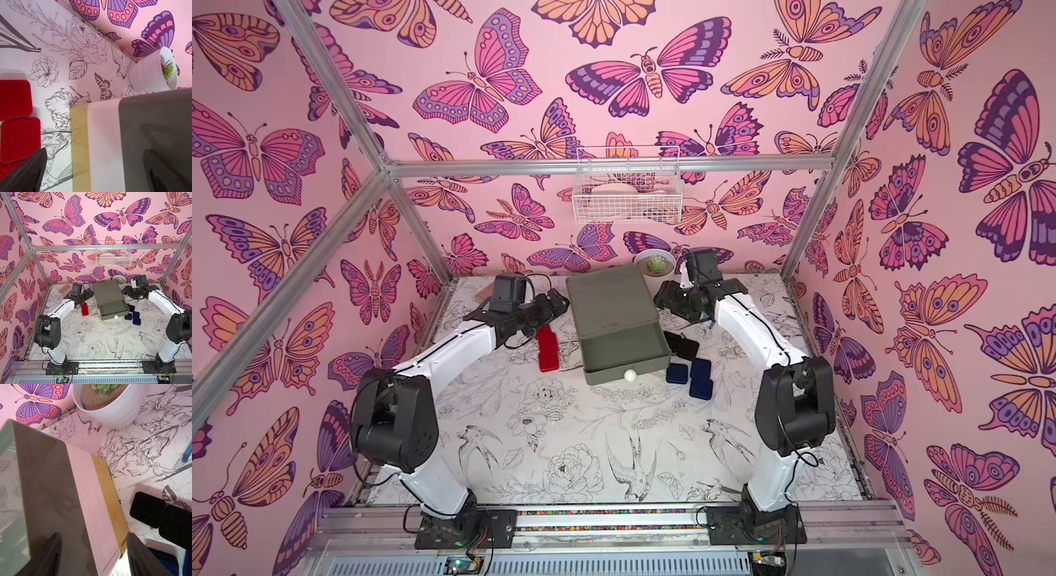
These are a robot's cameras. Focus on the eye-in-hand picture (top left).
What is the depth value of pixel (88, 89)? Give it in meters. 0.277
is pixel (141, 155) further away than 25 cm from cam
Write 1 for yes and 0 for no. 0
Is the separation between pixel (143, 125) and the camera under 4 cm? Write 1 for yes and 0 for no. 0
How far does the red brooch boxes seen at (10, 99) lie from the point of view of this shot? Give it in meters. 0.168
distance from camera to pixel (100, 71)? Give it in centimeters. 30.8
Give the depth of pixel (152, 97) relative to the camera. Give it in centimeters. 9.3
